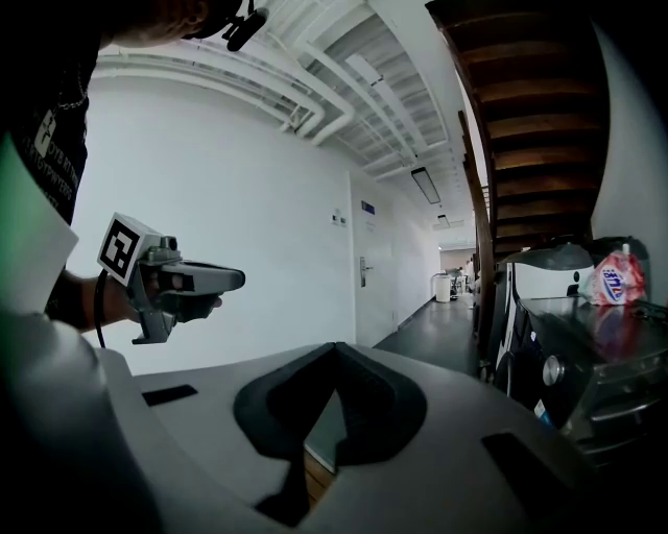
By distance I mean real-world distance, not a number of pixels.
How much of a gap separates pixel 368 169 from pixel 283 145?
1.24 m

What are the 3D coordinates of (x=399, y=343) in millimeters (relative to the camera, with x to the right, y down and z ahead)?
(873, 1032, 1916)

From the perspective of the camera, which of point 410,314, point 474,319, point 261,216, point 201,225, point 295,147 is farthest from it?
point 410,314

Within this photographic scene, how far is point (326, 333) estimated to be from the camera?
1.33 m

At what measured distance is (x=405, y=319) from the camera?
2.65 meters

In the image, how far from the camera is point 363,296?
1.74 metres

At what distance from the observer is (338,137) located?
146.6 centimetres

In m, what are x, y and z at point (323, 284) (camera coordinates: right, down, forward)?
(-0.097, 0.145, 1.332)

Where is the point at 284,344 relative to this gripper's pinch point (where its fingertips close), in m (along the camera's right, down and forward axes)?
(-0.354, 0.506, 0.935)

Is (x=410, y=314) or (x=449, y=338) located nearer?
(x=449, y=338)

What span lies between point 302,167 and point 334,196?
1.387 feet

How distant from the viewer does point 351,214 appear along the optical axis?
1654 mm

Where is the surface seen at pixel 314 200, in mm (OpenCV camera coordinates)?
(-173, -584, 1314)

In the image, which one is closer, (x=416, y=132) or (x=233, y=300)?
(x=233, y=300)

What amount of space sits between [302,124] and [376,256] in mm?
1652

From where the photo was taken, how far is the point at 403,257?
2.67 metres

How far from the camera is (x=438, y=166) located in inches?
78.33

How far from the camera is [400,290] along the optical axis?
2.51 meters

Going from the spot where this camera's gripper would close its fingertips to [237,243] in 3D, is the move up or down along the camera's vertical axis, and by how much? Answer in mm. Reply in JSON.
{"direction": "up", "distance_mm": 198}

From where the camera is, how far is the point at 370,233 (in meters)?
1.91

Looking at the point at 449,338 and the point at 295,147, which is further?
the point at 449,338

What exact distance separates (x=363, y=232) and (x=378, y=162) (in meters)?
0.95

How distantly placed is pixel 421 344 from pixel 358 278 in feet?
4.13

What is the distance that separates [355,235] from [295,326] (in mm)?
1108

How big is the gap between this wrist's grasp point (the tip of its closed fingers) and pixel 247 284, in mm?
957

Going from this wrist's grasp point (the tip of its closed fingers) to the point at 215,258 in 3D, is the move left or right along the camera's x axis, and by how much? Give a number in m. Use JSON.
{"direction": "left", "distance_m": 0.674}

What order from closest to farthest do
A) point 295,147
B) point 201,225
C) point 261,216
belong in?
point 201,225, point 261,216, point 295,147
